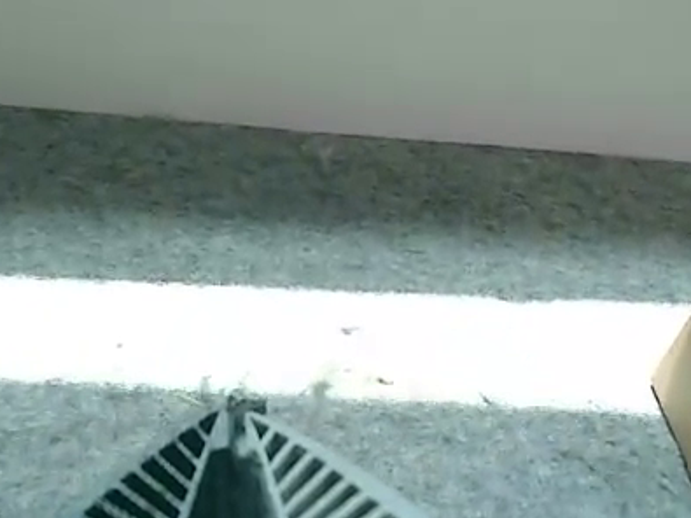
> What distance is point (x=415, y=212) from the camera at?
a. 42.2 cm
b. 89.7 cm
c. 19.9 cm
d. 9.4 cm
a.
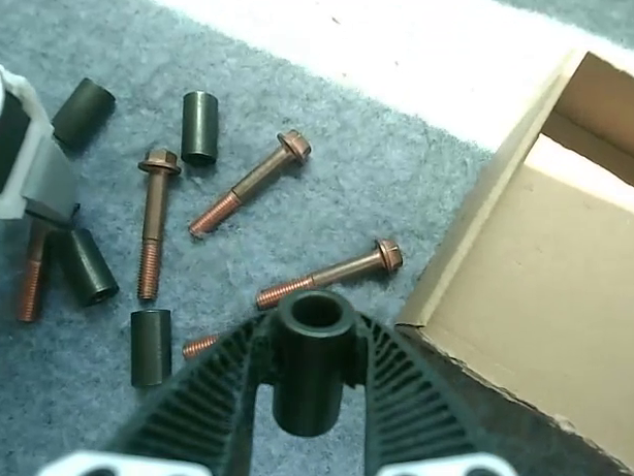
> What distance is the sleeve at (x=314, y=385) from the camera at?
a. 11.6 cm
b. 29.3 cm
c. 46.7 cm
d. 18.4 cm
a.
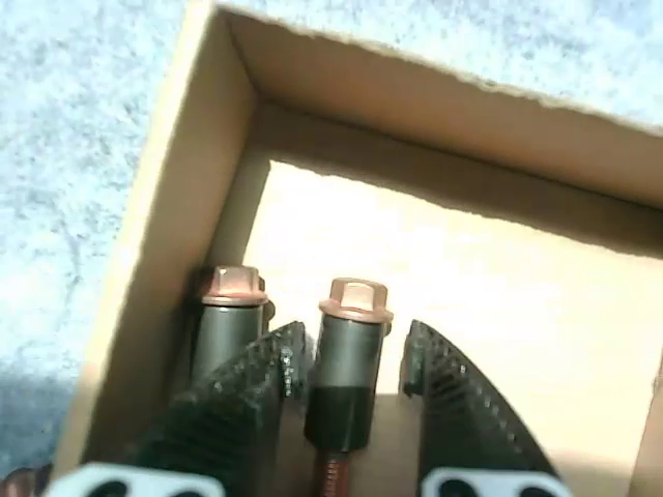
> What distance is the cardboard box at (x=167, y=238) from the camera at?
a. 9.8 cm
b. 51.3 cm
c. 17.1 cm
d. 29.6 cm
a.
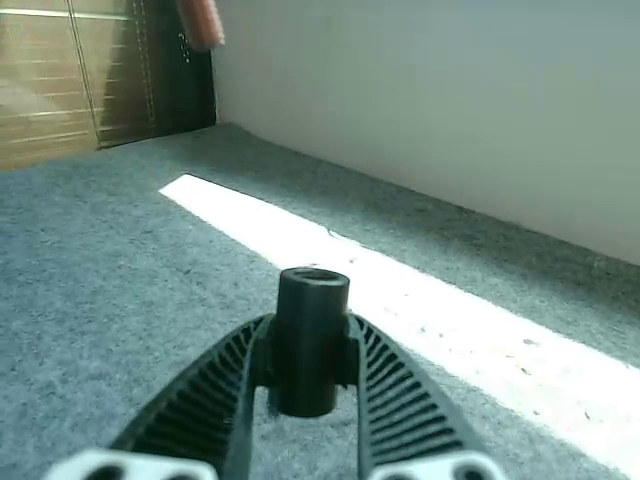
> What distance is the black sleeve at (x=311, y=301) from the camera at?
a. 11.6 cm
b. 17.1 cm
c. 7.9 cm
a.
